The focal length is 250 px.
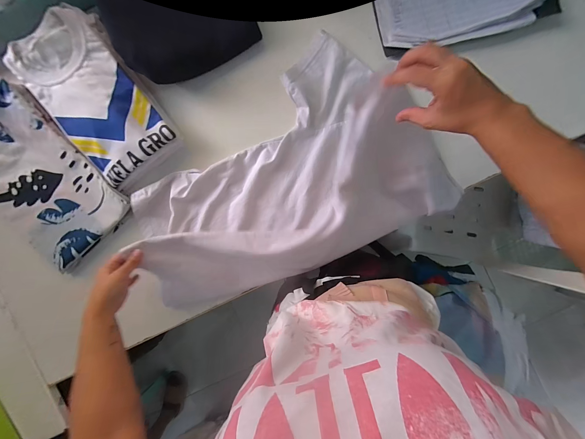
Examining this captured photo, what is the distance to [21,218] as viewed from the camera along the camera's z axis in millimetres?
513

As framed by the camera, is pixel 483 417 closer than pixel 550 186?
Yes

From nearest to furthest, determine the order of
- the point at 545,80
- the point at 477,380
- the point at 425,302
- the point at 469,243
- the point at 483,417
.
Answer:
the point at 483,417 → the point at 477,380 → the point at 425,302 → the point at 545,80 → the point at 469,243

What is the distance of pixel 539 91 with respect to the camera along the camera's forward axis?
1.745ft

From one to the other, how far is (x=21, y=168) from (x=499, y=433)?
0.82 meters

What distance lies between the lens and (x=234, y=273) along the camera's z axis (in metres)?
0.50

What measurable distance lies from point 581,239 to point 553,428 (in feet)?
0.50

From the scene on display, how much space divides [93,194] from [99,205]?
0.03 meters

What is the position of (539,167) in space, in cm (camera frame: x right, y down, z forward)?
(23.2, -4.9, 23.3)

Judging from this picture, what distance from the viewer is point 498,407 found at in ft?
0.48

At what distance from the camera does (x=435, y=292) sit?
2.337 ft

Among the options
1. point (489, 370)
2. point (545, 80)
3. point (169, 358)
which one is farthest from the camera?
point (169, 358)

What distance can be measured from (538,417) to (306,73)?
0.58 m

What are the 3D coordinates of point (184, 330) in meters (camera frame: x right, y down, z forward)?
(-0.537, 0.553, 1.235)

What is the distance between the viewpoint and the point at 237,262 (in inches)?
18.71

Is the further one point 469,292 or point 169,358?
point 169,358

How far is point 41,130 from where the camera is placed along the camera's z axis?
1.642 ft

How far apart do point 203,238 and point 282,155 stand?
0.23 metres

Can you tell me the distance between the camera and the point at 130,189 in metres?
0.53

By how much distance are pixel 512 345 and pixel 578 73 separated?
644 millimetres

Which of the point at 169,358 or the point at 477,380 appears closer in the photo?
the point at 477,380

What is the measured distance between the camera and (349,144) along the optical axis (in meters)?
0.39

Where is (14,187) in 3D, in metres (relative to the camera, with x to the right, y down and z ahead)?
(-0.581, -0.068, 0.518)
